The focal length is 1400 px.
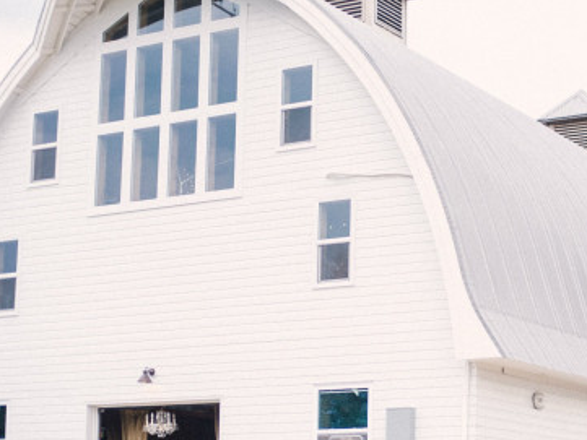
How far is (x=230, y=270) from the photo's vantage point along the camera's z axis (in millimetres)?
23694

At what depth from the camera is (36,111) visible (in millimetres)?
26818

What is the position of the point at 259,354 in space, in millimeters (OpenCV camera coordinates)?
(-558, 2212, 23047)

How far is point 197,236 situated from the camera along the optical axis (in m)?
24.2

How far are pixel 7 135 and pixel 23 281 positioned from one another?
297 centimetres

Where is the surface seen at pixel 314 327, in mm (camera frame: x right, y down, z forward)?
(340, 1726, 22576)

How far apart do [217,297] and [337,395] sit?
9.50 feet

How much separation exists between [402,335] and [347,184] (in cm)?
278

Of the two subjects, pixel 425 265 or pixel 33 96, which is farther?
pixel 33 96

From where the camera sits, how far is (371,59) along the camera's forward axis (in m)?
22.2

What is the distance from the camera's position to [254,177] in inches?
940

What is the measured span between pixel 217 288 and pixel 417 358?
406 centimetres

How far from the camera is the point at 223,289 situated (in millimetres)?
23680

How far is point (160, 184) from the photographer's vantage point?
2492 cm

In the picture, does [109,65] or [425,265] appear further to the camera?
[109,65]

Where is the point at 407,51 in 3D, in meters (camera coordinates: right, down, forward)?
(2.14, -3.17, 26.31)

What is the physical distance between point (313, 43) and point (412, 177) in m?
3.26

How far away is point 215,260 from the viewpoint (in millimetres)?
23884

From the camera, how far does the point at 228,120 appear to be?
24.6m

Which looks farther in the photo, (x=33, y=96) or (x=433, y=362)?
(x=33, y=96)

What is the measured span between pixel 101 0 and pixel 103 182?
11.4ft
